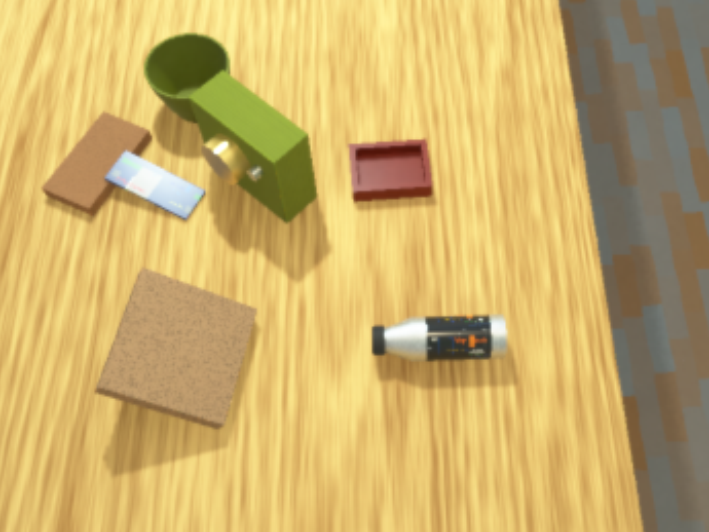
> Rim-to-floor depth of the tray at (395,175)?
15 mm
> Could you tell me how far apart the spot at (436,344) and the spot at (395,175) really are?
234 mm
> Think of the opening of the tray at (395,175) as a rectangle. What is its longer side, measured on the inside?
78 mm
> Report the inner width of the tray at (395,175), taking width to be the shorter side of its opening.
52 mm
